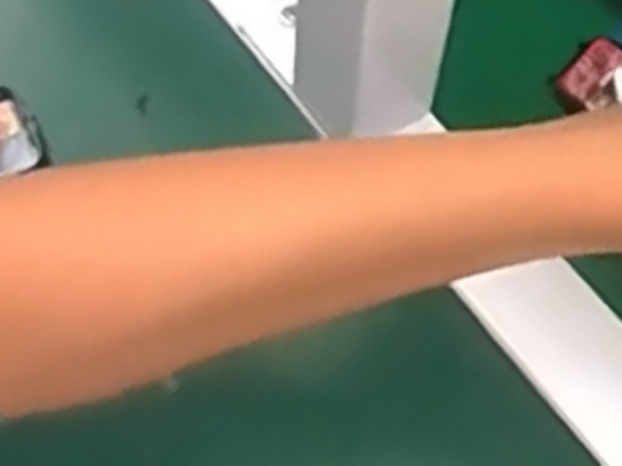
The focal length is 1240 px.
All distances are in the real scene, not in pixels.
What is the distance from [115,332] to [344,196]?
0.07 m

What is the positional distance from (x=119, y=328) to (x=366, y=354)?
199mm

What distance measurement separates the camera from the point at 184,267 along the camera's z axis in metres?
0.32

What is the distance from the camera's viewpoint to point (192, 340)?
0.33 metres

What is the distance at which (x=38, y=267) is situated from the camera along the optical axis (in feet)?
1.01

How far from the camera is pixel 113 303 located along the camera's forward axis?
1.043 ft

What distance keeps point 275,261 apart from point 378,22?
0.393ft

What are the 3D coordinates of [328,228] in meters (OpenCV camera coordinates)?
(0.004, -0.001, 0.322)

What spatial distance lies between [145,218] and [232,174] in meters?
0.03

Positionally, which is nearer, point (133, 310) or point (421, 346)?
point (133, 310)

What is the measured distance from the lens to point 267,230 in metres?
0.32

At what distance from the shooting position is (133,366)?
33.5cm

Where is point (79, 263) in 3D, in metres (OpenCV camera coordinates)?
(-0.059, 0.008, 0.312)

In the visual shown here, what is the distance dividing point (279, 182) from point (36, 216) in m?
0.06

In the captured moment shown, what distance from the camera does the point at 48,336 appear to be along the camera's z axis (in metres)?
0.32

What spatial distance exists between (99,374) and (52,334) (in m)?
0.02

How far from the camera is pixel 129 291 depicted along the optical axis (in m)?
0.32

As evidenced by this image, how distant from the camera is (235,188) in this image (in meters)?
0.32

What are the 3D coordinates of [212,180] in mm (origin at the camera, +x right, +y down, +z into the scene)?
(-26, -14, 323)

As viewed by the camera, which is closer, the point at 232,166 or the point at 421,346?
the point at 232,166
